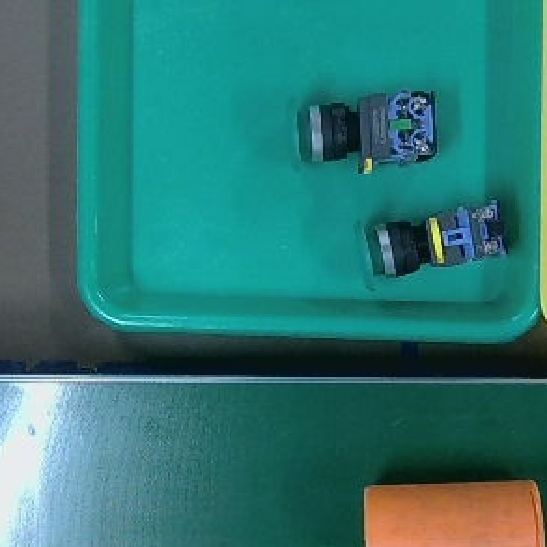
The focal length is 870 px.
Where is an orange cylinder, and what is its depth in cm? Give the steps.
Location: (432, 531)
Opposite edges: (364, 534), (543, 529)
Size in pixels = √((543 − 364)² + (534 − 529)²) = 179 px
True size ≈ 8.3 cm
Depth = focal length × true size / size in pixels = 870 × 8.3 / 179 = 40.3 cm
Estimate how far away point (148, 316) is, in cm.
46.8
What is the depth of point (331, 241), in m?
0.49
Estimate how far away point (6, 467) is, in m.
0.43
